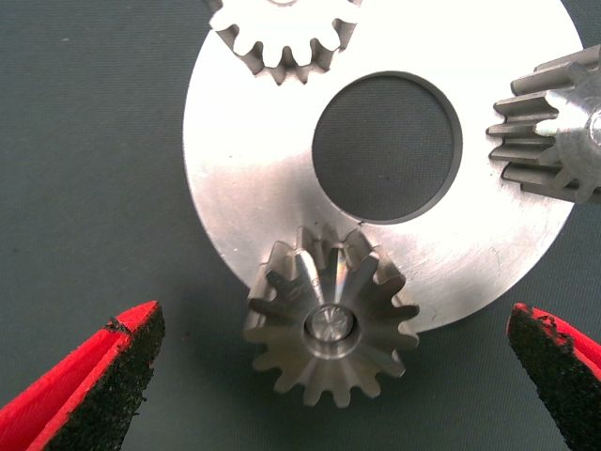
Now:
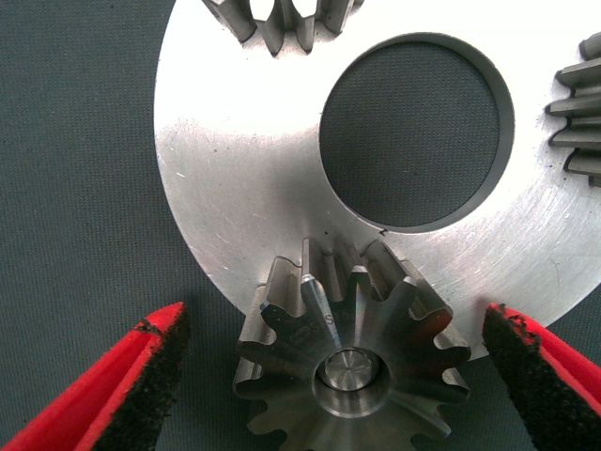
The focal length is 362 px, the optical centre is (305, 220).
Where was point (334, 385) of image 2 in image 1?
[318, 337]
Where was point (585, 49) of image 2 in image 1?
[514, 87]
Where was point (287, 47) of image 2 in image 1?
[289, 79]
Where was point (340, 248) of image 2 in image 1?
[326, 235]
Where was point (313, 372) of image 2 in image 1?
[302, 323]
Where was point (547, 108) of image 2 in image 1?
[487, 130]
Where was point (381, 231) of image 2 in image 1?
[359, 223]
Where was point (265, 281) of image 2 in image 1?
[266, 261]
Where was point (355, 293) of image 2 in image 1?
[336, 264]
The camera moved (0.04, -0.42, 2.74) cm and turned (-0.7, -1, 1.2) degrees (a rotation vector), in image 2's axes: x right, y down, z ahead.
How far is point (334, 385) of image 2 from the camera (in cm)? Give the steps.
In image 1: (318, 337)
Lens distortion: small
With the camera's turn undone = (318, 337) rotated by (0.7, 1, -1.2) degrees = (327, 332)
Parallax in y = 332 - 385 = -53 px
Pixels from centre = 332 - 220 = 112 px
Depth = (focal length * move down - pixels from centre * move ahead) / parallax = (362 * (-0.42) - 112 * 2.74) / (-53) = (-152.04 - 306.88) / (-53) = -458.92 / (-53) = 8.7 cm
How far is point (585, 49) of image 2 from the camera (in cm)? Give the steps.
In image 1: (514, 87)
Lens distortion: small
With the camera's turn undone = (514, 87) rotated by (0.7, 1, -1.2) degrees = (521, 76)
Parallax in x = 521 - 585 = -64 px
Pixels from centre = 521 - 305 = 216 px
Depth = (focal length * move right - pixels from centre * move ahead) / parallax = (362 * 0.04 - 216 * 2.74) / (-64) = (14.48 - 591.84) / (-64) = -577.36 / (-64) = 9.0 cm
